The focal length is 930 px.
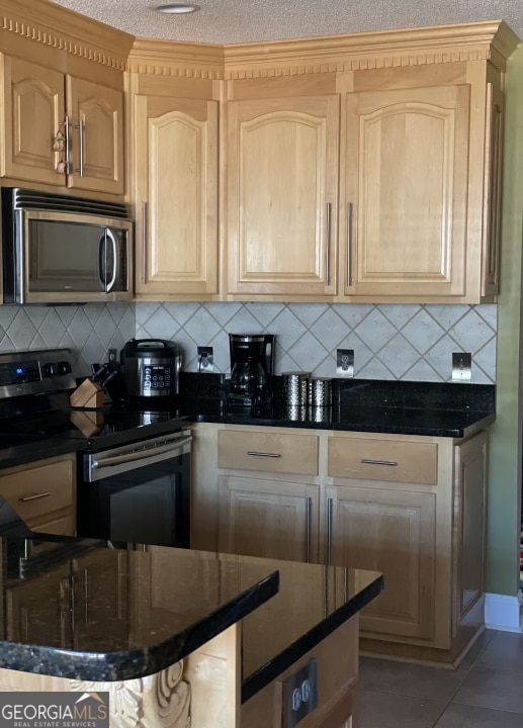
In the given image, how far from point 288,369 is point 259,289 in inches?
18.4

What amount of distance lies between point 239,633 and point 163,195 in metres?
2.81

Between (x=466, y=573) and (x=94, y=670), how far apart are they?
2.79 meters

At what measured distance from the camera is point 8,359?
3529 mm

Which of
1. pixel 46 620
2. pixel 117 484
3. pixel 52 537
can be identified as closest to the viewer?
pixel 46 620

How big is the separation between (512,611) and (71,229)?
234cm

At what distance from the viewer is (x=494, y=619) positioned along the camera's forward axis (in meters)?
3.87

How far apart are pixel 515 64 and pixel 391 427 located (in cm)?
156

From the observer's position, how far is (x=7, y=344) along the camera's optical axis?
3.58m

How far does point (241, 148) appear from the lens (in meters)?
3.83

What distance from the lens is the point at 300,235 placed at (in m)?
3.76

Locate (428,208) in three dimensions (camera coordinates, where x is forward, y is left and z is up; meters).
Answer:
(3.58, -0.64, 0.60)

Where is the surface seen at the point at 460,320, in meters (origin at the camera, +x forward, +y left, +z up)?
(3.87, -0.83, 0.18)

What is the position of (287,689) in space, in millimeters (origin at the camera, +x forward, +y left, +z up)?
(1398, -39, -488)

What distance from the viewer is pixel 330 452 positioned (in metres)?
3.51

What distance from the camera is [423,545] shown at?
341cm

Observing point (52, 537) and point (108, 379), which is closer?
point (52, 537)

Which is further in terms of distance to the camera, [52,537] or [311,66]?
[311,66]

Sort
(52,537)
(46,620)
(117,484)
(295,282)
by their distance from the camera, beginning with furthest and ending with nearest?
(295,282), (117,484), (52,537), (46,620)

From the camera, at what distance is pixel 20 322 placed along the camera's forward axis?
363 cm

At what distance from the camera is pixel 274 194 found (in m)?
3.79

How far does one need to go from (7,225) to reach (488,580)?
2395 mm
